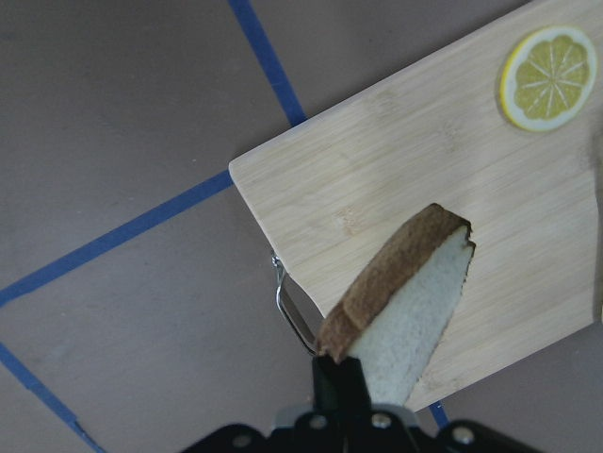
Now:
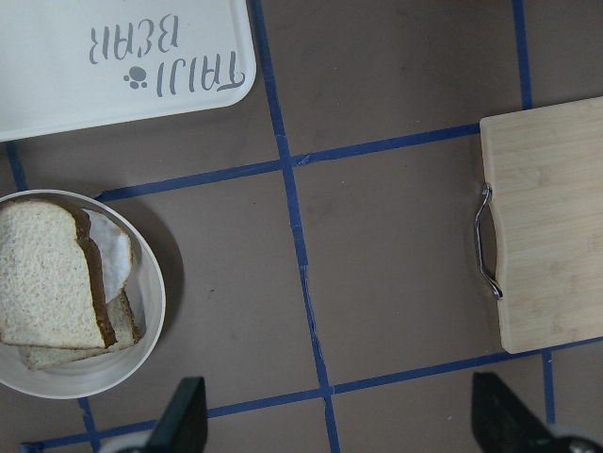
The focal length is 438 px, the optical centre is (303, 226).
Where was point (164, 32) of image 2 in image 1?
out of view
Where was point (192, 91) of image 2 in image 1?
out of view
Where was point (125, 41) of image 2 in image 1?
out of view
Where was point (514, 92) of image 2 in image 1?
[266, 102]
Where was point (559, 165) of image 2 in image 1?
[368, 199]
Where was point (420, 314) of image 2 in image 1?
[255, 417]
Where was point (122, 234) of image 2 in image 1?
out of view
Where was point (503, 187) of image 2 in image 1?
[295, 255]
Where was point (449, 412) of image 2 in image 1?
out of view
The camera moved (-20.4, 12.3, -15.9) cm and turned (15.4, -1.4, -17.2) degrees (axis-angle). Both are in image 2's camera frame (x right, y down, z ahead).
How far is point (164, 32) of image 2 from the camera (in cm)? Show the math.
Match in image 1: out of view, so can't triangulate
Depth by eye ≈ 38.9 cm
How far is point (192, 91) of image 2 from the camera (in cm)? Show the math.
Match in image 1: out of view, so can't triangulate
Depth by eye ≈ 39.8 cm
